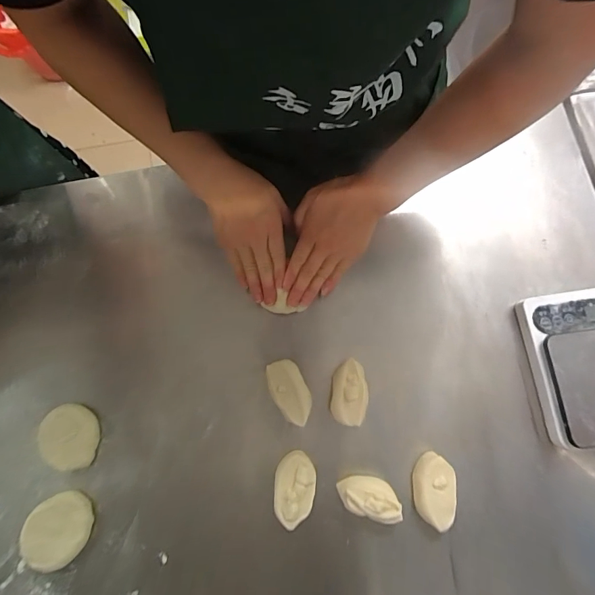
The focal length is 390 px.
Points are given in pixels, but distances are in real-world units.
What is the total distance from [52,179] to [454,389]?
62.5cm

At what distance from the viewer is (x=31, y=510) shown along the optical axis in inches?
16.73

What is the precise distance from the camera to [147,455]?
446 mm

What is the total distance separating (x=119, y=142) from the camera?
142.5 cm

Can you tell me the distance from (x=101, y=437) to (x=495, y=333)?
485mm

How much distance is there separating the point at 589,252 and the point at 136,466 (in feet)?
2.009

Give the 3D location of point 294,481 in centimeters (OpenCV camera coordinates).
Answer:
(-0.3, 19.9, 41.9)

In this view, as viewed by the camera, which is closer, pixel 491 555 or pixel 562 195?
pixel 491 555

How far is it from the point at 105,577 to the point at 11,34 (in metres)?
1.523

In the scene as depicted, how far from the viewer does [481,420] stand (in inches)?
17.92

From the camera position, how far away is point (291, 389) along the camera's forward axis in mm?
440

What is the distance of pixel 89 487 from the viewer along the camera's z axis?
0.437 m

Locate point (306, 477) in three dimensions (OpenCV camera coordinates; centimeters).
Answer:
(1.0, 19.5, 42.1)

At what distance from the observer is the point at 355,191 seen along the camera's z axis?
1.426 ft

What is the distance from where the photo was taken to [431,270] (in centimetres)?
48.9

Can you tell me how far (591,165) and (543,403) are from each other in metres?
0.322

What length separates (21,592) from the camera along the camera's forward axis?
0.421 metres

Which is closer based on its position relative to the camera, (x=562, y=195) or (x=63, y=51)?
(x=63, y=51)

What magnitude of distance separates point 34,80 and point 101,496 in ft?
4.775

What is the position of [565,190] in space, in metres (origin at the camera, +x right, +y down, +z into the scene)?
(0.354, -0.141, 0.510)

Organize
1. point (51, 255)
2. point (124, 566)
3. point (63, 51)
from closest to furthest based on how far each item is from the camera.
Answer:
1. point (63, 51)
2. point (124, 566)
3. point (51, 255)

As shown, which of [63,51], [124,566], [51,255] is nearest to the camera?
[63,51]
